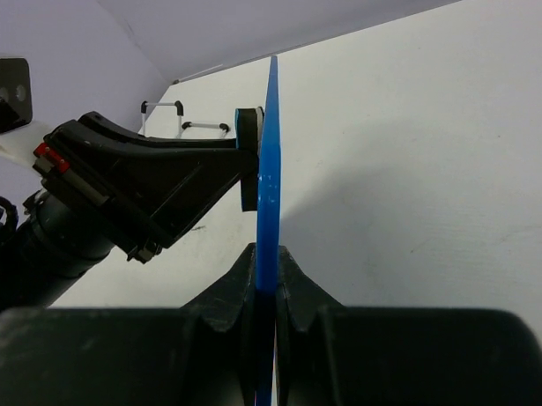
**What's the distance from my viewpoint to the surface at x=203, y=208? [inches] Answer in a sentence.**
Relative to the camera, the surface at x=203, y=208 sits at a depth of 9.3in.

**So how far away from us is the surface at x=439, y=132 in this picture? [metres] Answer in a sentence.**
The range from the camera to the surface at x=439, y=132 is 0.387m.

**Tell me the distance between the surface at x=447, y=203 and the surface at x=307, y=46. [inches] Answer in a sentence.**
In the real scene, the surface at x=447, y=203 and the surface at x=307, y=46 are separated by 18.4in, point to point.

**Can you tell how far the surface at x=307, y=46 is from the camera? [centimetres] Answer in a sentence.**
The estimated depth of the surface at x=307, y=46 from the camera is 67.2cm.

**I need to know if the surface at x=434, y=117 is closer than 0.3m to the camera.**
No.

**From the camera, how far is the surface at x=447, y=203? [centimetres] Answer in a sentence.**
The distance from the camera to the surface at x=447, y=203 is 33.3cm.

